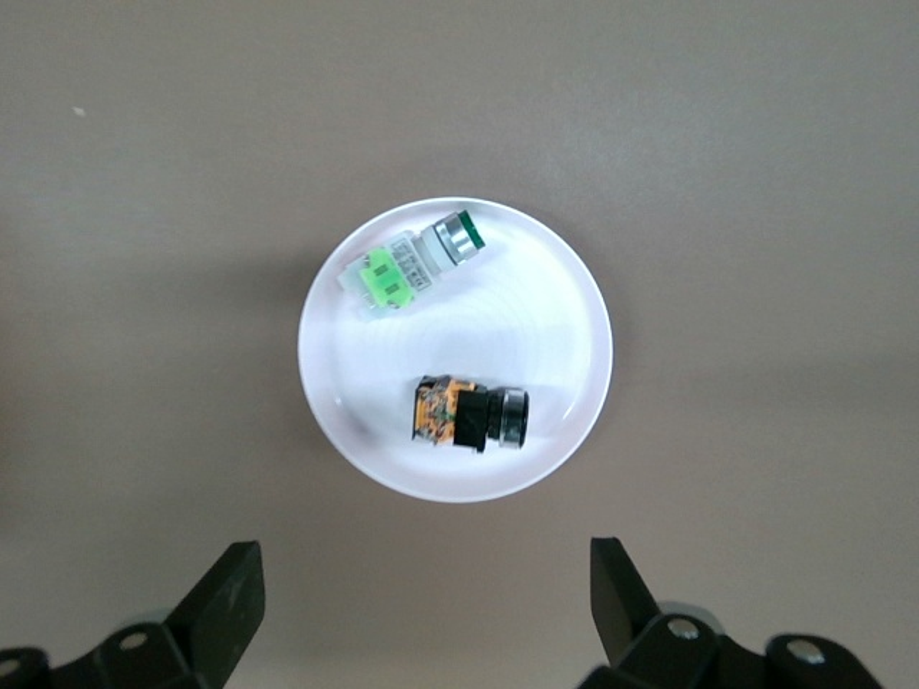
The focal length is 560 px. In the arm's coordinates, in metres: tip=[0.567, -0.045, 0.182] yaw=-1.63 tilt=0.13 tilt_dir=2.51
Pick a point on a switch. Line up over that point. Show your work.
Switch: pixel (473, 414)
Where the gripper would land: (462, 380)
Gap right in the picture ≈ 0.008 m
Gap up in the picture ≈ -0.016 m
Picture right, in the arm's axes = (cos(yaw), sin(yaw)) = (cos(-1.63), sin(-1.63)) = (-0.059, -0.998)
Picture up, in the arm's axes = (-sin(yaw), cos(yaw)) = (0.998, -0.059)
Move = gap right × picture right + gap up × picture up = 0.008 × (-0.059, -0.998) + (-0.016) × (0.998, -0.059) = (-0.016, -0.007) m
Goal = tip + move = (0.567, -0.045) + (-0.016, -0.007) = (0.551, -0.052) m
Length of the move = √((-0.016)² + (-0.007)²) = 0.017 m
Already lined up (within 0.02 m)? 0.017 < 0.02, so yes
